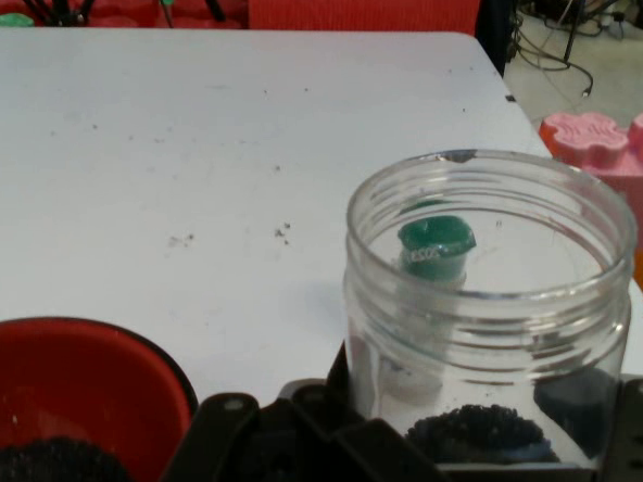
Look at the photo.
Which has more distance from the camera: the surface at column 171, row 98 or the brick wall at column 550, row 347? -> No brick wall in this image.
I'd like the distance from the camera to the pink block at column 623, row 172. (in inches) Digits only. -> 40.6
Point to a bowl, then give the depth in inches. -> column 75, row 390, 12.2 in
